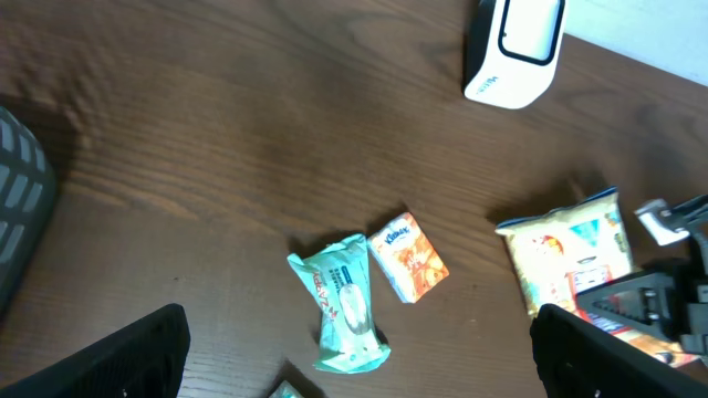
Q: If a spotlight sweeping sideways lit the green packet at 333,272 first and then the white scanner, which way was it moving, right or left?
A: Right
Q: Put a dot at the midpoint of the green packet at 333,272 and the white scanner: is the green packet at 333,272 to the dot's left or right?
A: Left
Q: In a coordinate system for this image where y increases upward, would the green packet at 333,272 get a higher y value than the white scanner?
A: No
Q: If an object at the centre and the cream snack bag at 569,248 were listed from right to left, would the cream snack bag at 569,248 be listed after or before the centre object?
A: Before
